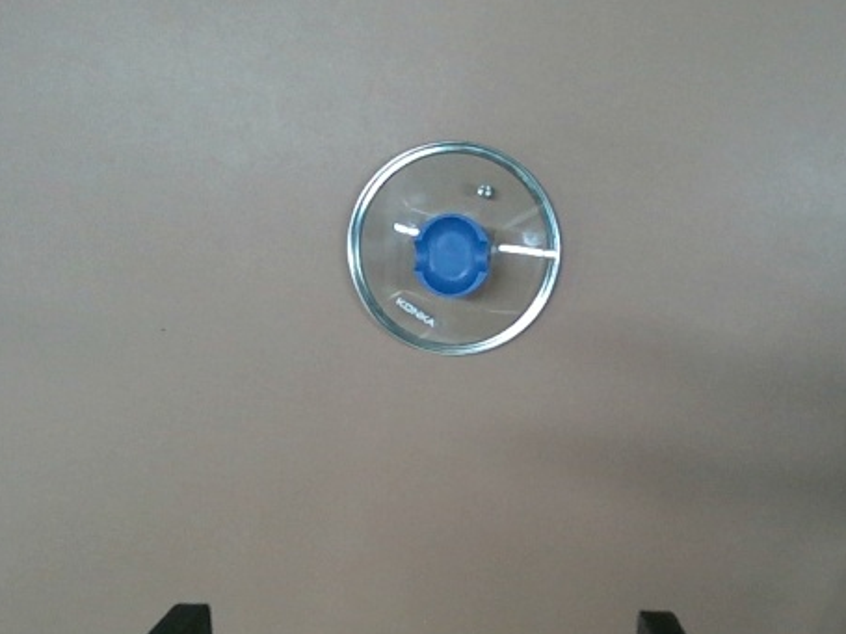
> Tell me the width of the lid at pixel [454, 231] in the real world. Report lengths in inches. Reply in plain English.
6.7 inches, roughly.
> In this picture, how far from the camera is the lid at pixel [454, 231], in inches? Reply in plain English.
Roughly 20.8 inches.
